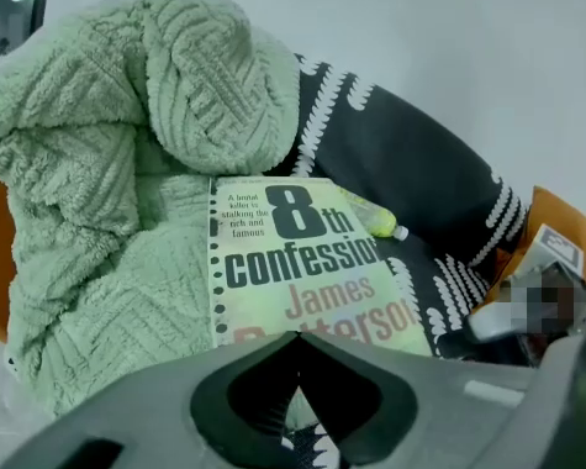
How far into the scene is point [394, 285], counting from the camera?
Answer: 165 mm.
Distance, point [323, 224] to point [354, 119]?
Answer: 324 mm.
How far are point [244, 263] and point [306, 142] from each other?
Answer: 352 mm.
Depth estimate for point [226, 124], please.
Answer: 183 mm.
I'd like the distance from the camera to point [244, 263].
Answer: 151 mm.
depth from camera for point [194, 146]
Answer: 173 mm.
